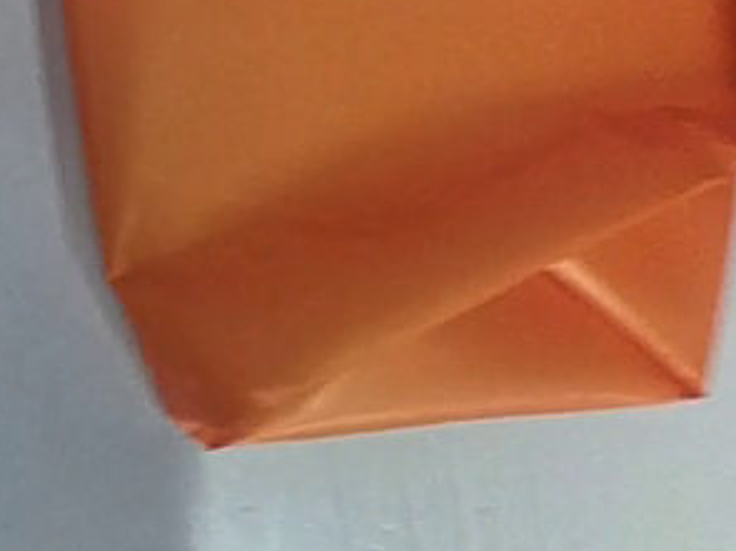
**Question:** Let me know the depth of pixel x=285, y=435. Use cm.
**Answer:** Close to 16.4 centimeters.

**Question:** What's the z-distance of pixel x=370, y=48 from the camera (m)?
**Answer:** Approximately 0.169 meters.

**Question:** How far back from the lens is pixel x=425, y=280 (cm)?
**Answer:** I'd say 16.6 centimeters.

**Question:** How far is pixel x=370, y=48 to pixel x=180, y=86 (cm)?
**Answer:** roughly 3.9 centimeters

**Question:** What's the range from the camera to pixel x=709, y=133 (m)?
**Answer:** Around 0.185 meters.

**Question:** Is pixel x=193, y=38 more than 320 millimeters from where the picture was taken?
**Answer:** No

